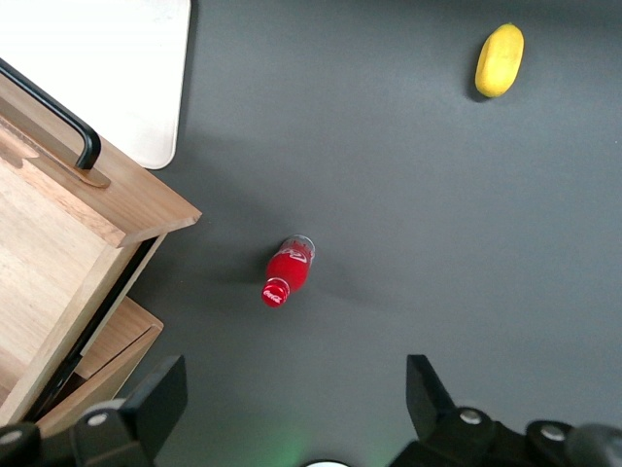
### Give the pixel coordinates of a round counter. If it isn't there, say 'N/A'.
N/A

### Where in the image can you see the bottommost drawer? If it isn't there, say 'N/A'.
(106,355)

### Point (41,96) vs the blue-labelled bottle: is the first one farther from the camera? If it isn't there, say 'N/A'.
N/A

